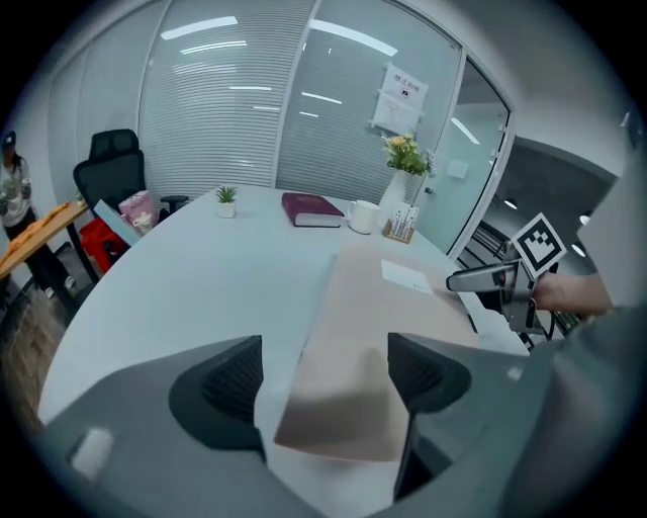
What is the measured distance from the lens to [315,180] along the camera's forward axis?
3.055 ft

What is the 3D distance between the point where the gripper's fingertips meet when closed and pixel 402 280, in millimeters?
164

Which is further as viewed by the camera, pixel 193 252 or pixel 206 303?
pixel 193 252

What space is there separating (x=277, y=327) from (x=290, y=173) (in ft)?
3.139

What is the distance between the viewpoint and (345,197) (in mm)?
1034

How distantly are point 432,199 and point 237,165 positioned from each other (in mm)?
2238

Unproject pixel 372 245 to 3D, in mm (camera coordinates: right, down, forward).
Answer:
(138, -46, 440)

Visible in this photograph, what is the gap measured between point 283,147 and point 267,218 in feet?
2.130

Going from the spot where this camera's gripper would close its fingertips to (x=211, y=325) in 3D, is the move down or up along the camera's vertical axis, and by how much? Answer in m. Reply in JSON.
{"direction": "down", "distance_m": 0.027}

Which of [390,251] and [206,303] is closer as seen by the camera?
[206,303]

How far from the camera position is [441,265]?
44.1 cm

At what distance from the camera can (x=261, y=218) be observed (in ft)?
1.403

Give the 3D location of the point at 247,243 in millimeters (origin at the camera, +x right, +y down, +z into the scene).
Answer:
(-172, -38, 312)

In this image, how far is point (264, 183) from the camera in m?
0.875

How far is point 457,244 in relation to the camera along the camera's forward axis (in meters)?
1.506

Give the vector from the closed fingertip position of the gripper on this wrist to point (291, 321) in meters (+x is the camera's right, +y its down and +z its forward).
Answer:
(-0.053, 0.027, 0.083)

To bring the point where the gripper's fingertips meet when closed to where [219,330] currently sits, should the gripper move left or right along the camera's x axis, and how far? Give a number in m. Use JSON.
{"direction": "left", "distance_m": 0.138}

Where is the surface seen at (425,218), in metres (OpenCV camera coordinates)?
(1.407, -0.608, 1.904)

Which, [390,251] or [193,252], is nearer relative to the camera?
[193,252]

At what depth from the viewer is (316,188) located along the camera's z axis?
0.966 m

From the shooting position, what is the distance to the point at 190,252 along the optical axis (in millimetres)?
247

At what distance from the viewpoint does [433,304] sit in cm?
14.5

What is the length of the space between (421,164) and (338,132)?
61.7 cm

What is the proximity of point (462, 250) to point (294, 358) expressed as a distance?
215.1 centimetres

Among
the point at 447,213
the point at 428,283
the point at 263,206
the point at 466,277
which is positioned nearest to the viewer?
the point at 466,277

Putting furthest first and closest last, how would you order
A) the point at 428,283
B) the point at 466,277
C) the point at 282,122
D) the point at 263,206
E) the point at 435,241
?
the point at 435,241 → the point at 282,122 → the point at 263,206 → the point at 428,283 → the point at 466,277

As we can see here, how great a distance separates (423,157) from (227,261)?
2.097ft
